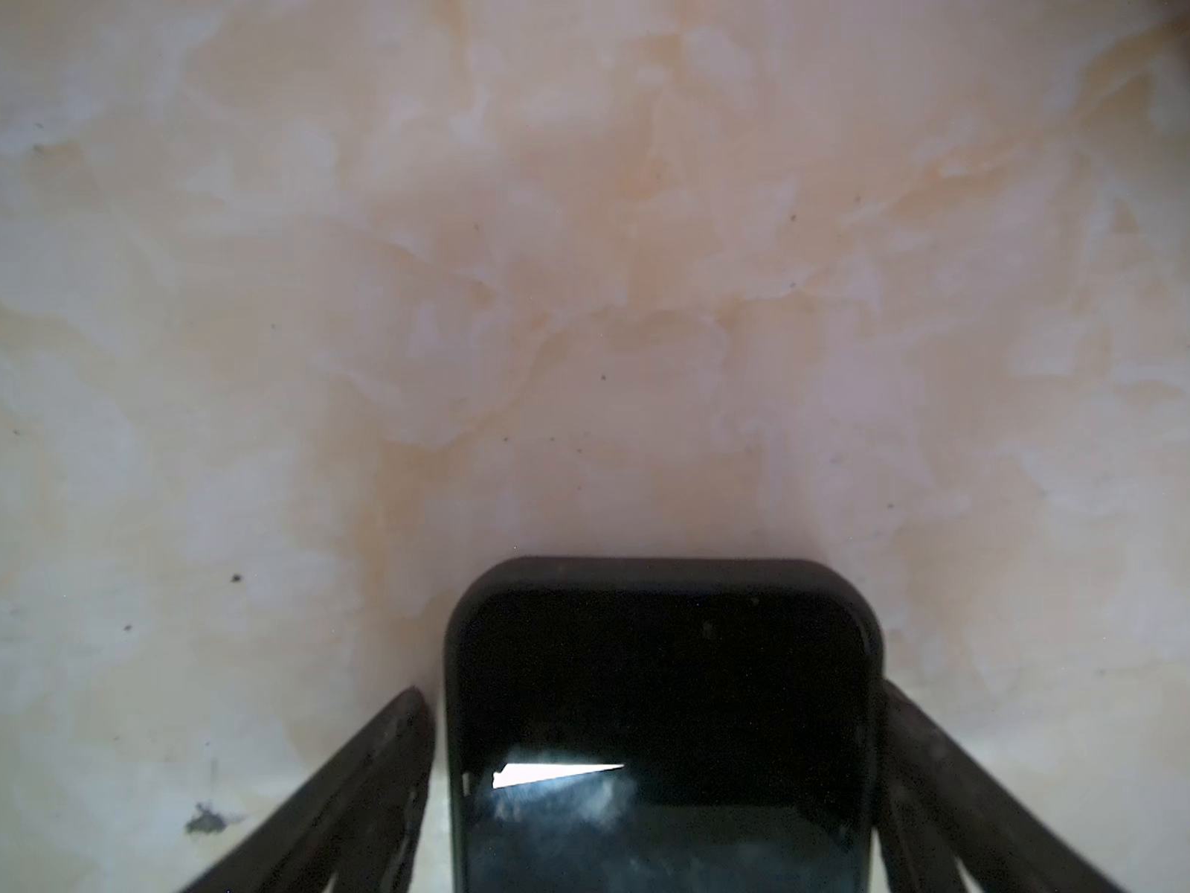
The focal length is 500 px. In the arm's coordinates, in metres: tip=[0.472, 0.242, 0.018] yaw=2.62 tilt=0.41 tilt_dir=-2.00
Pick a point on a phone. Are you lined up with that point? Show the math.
Phone: at (663, 696)
Where the gripper would land: (636, 709)
Offset right in the image ≈ 0.005 m
Offset up in the image ≈ 0.005 m
Image right, in the arm's axes = (cos(yaw), sin(yaw)) = (cos(2.62), sin(2.62)) = (-0.867, 0.498)
Image up, in the arm's axes = (-sin(yaw), cos(yaw)) = (-0.498, -0.867)
Move = offset right × image right + offset up × image up = 0.005 × (-0.867, 0.498) + 0.005 × (-0.498, -0.867) = (-0.007, -0.002) m
Goal = tip + move = (0.472, 0.242) + (-0.007, -0.002) = (0.465, 0.240) m
Length of the move = √((-0.007)² + (-0.002)²) = 0.007 m
Lined up (within 0.02 m)? 0.007 < 0.02, so yes
